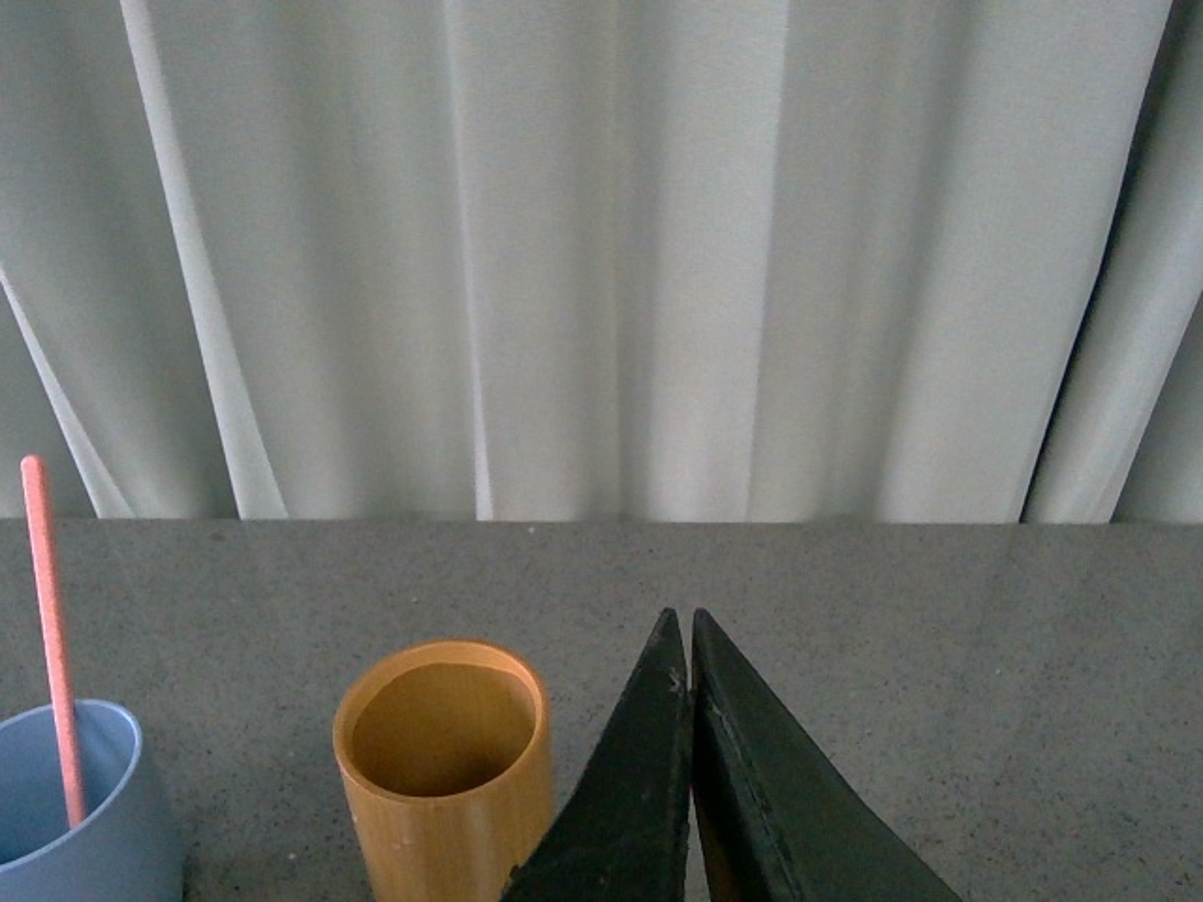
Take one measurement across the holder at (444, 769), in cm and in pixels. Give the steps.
Real size ≈ 7.8 cm
Edge pixels: (341, 771), (551, 771)
Apparent size = 551 - 341 = 210 px
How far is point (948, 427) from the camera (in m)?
0.586
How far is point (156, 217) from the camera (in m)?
0.532
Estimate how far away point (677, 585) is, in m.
0.555
